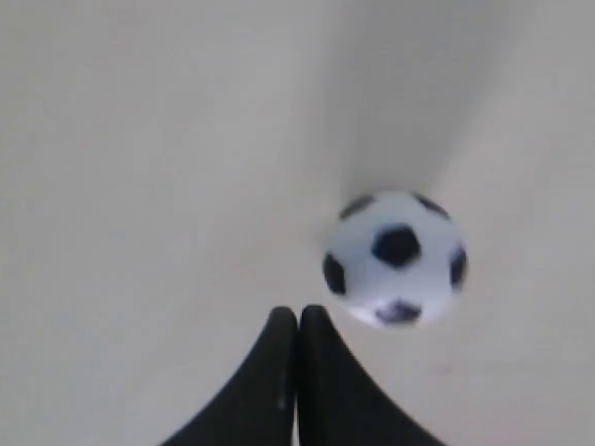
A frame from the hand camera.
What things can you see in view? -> A small soccer ball and dark gripper fingers
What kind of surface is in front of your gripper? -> A plain, pale, smooth-looking surface
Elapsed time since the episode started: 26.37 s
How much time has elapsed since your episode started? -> 26.37 seconds
The soccer ball located at (395,257): less than 18 cm from camera? Return a boolean. -> True
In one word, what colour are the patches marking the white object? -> Black
